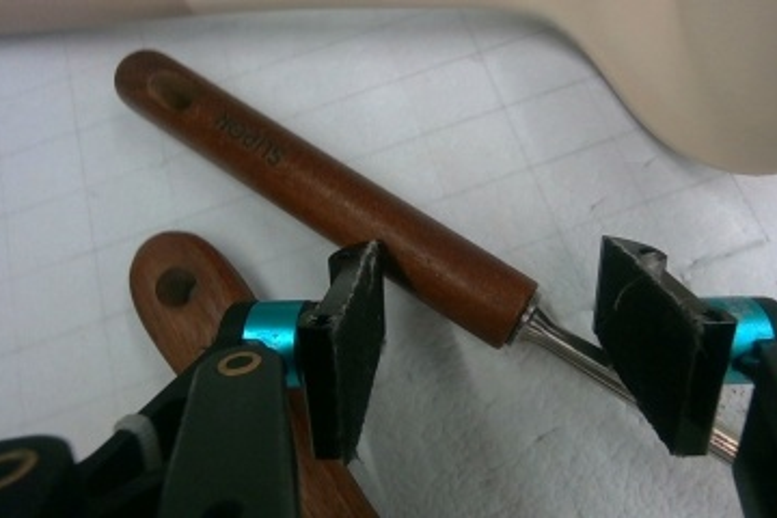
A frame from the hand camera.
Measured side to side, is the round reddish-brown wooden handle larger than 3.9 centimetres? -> no
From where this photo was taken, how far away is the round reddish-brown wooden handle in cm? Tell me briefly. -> Its depth is about 11.3 centimetres.
